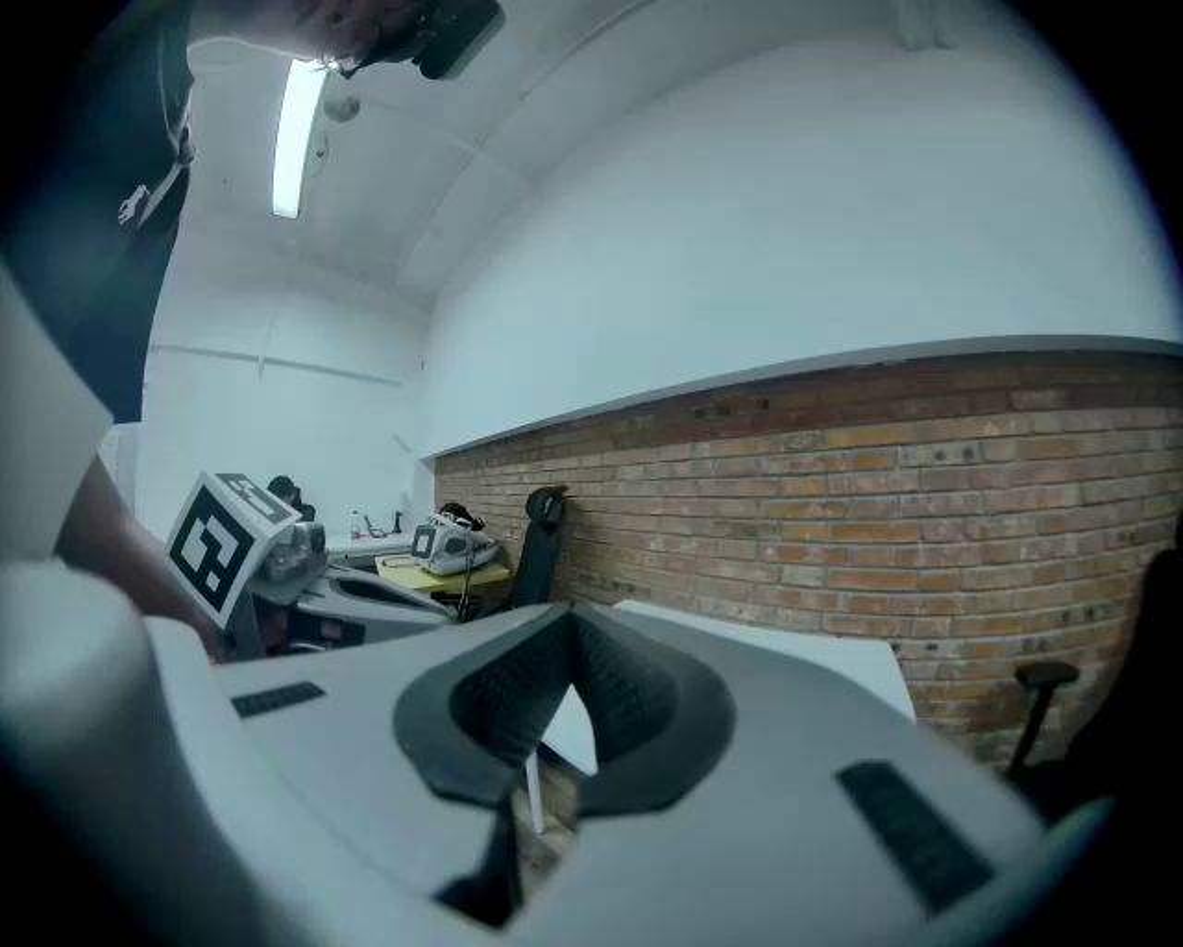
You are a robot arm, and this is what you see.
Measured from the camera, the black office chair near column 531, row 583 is 90.5 cm away.
